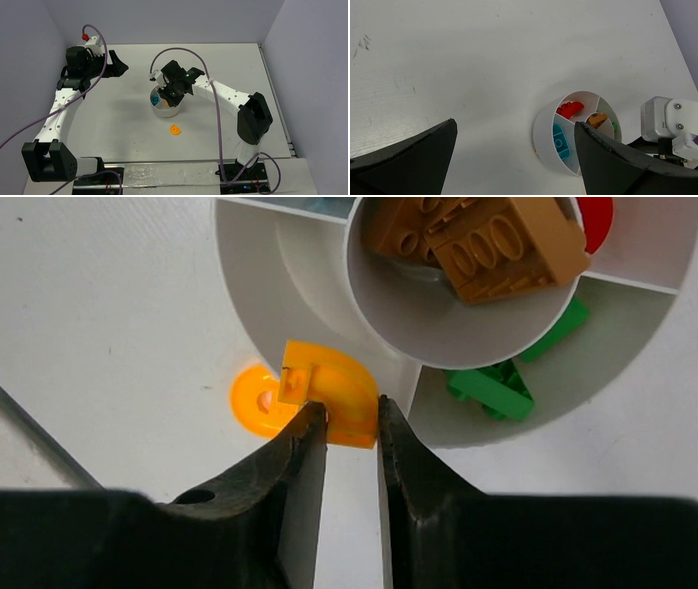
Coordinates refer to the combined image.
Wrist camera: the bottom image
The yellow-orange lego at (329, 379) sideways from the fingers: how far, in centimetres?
Something like 0.7 cm left.
